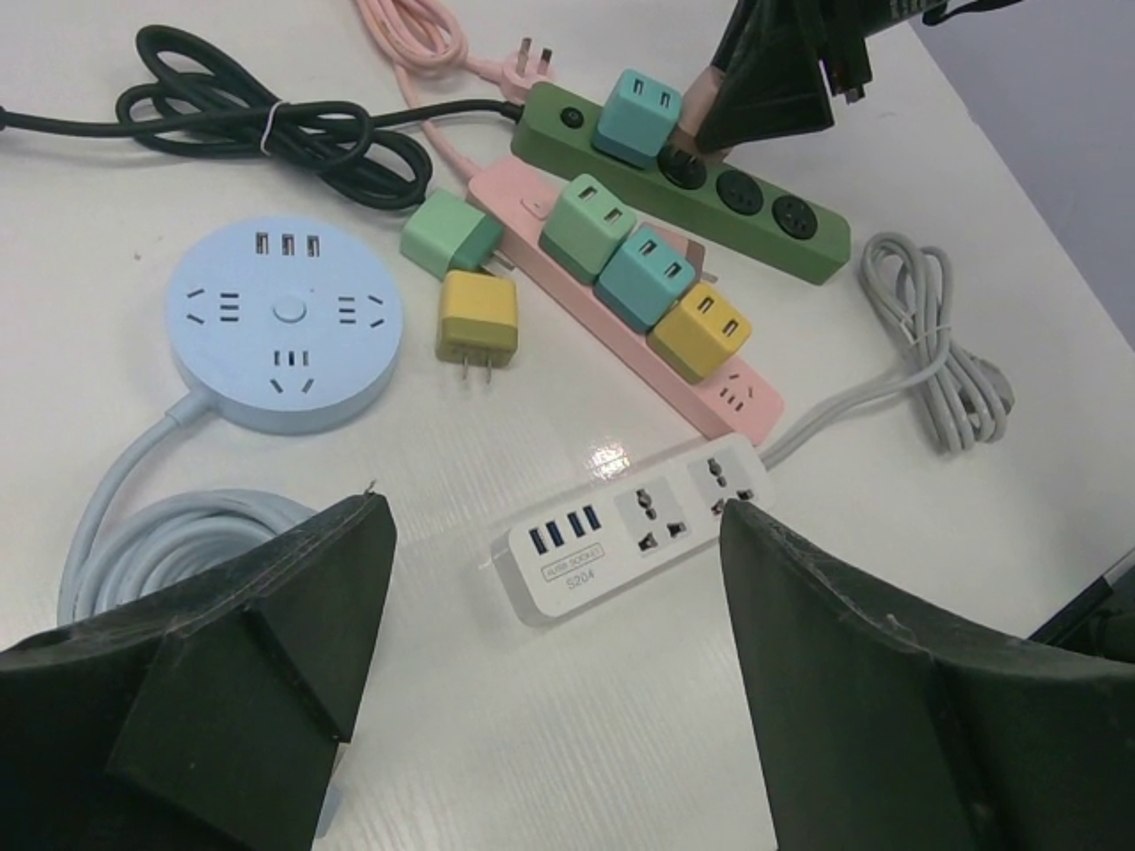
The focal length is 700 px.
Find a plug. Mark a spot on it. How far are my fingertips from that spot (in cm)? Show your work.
Where the fingertips would meet: pixel (553, 507), depth ≈ 15.0 cm
Plug: pixel (703, 332), depth ≈ 36.3 cm
Forward = object depth - fingertip depth = 36.3 - 15.0 = 21.3 cm
Right of the fingertips ≈ 7.1 cm
Down from the fingertips ≈ -6.8 cm
Straight-line distance = sqrt(forward^2 + right^2 + down^2) = sqrt(21.3^2 + 7.1^2 + (-6.8)^2) = 23.5 cm
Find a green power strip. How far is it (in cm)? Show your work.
Location: (722, 204)
Edges: (524, 116), (847, 260)
Span in the image = sqrt((847 - 524)^2 + (260 - 116)^2) = 354 px
Real span ≈ 24.1 cm
Distance from the camera = focal length * real span / span in the image = 700 * 24.1 / 354 = 47.7 cm
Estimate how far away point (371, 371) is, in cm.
33.6
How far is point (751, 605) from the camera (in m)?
0.120
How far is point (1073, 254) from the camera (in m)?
0.663
